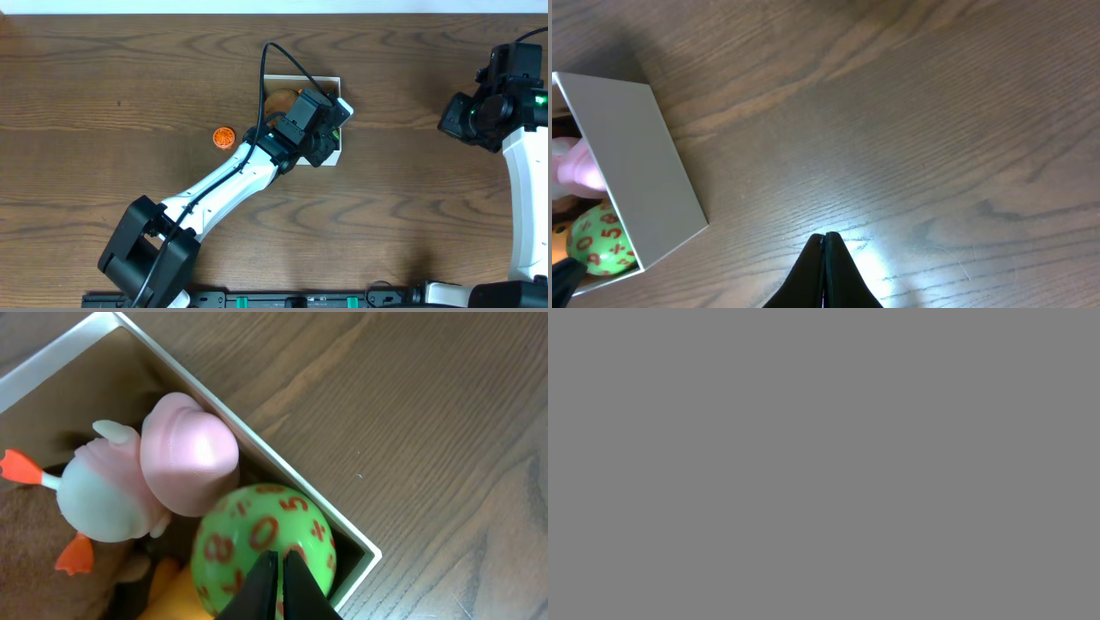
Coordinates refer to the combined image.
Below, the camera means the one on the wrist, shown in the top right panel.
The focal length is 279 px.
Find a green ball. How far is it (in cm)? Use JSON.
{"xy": [599, 239], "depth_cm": 24.4}
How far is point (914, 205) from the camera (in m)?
0.30
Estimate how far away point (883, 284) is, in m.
0.31
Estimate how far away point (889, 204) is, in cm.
30.1
